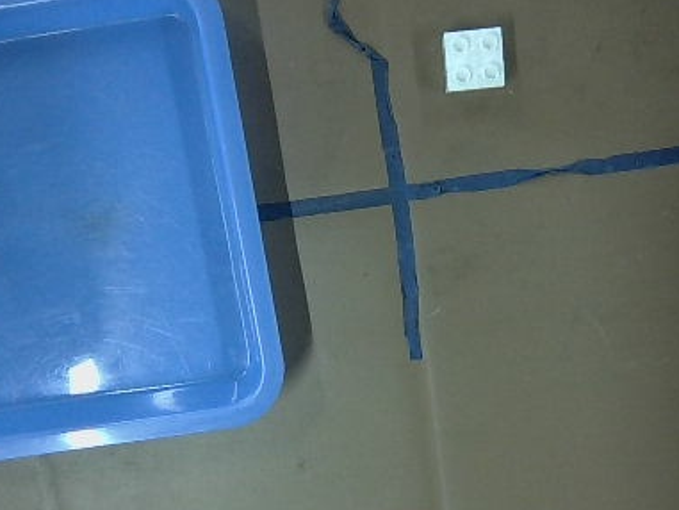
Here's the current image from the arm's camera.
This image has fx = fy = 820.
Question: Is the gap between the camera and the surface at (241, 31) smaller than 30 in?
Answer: Yes

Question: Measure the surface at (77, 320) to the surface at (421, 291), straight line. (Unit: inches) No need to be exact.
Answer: 8 in

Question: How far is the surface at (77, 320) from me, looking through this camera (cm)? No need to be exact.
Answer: 51 cm

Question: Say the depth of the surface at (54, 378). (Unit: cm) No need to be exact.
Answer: 52 cm

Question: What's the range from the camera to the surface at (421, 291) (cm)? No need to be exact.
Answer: 50 cm

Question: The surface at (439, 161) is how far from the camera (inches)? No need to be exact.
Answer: 19 in

